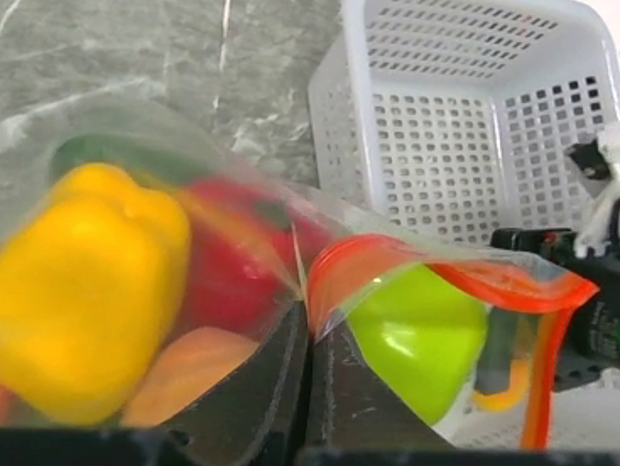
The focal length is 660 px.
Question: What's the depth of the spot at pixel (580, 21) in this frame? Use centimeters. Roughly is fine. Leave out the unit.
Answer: 48

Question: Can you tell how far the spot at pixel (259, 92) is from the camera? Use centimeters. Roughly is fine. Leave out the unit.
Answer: 44

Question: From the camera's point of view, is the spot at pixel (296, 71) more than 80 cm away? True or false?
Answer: false

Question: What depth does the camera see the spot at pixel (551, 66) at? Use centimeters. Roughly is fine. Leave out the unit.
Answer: 52

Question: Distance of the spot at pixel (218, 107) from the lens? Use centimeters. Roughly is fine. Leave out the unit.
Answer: 43

